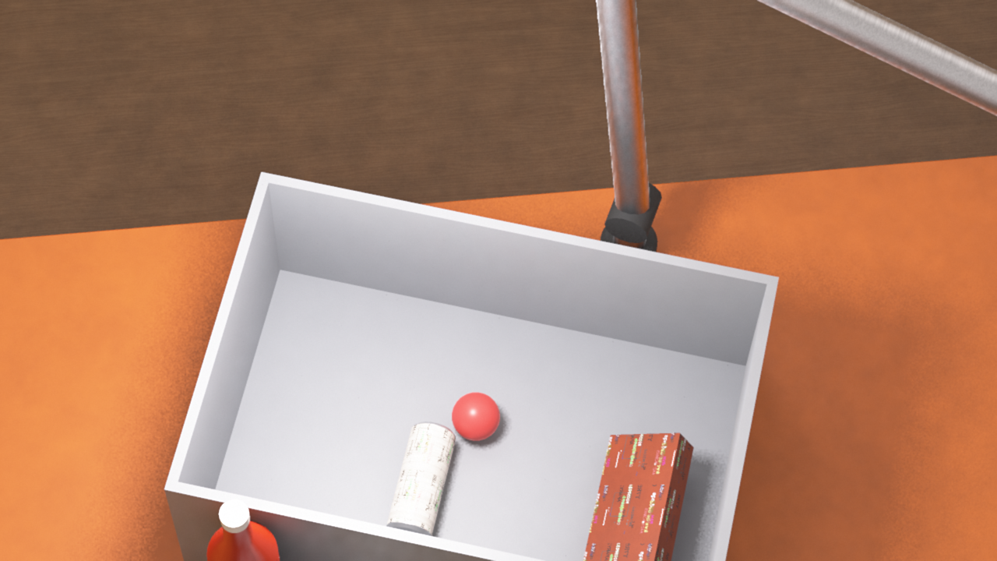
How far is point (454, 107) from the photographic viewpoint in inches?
149.90

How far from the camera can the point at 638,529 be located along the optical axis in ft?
9.038

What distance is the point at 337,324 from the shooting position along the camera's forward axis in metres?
2.936

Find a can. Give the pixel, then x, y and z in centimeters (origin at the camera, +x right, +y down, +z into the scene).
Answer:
(422, 478), at (-8.7, 22.7, 279.0)

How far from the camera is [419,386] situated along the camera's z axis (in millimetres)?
2900

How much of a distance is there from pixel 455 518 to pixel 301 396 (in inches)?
9.41

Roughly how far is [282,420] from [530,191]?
0.965m

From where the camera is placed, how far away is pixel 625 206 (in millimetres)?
2851

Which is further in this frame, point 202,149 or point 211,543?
point 202,149

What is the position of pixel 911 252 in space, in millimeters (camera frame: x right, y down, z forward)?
(509, -34, 2998)

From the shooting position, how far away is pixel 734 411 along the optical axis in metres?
2.894

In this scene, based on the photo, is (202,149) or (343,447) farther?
(202,149)

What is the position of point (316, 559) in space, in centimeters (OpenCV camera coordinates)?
(-20.1, 30.8, 269.1)

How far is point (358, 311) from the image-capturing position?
294.4cm

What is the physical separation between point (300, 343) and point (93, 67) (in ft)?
3.513

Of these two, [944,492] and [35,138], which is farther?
[35,138]

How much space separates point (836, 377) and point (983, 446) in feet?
0.624

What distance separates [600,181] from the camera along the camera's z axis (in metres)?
3.752
